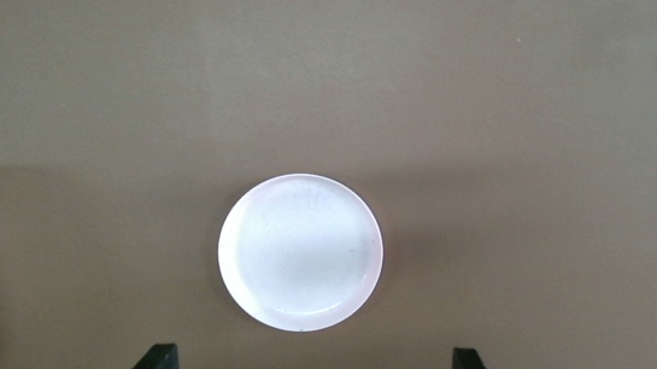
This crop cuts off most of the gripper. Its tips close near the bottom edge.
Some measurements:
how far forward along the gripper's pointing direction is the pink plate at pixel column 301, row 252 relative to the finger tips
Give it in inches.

approx. 14.8 inches

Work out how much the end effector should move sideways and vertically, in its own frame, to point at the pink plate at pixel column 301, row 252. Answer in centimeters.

left 4.2 centimeters, down 5.8 centimeters

